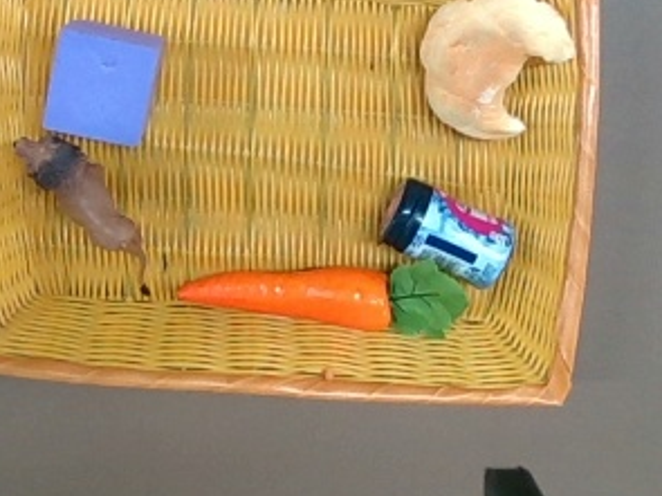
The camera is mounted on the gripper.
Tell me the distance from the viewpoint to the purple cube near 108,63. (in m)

~0.515 m.

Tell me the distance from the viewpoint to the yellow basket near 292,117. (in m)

~0.581 m.

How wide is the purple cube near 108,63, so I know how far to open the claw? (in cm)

~5.9 cm.

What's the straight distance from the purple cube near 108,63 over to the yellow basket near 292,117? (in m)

~0.131 m.

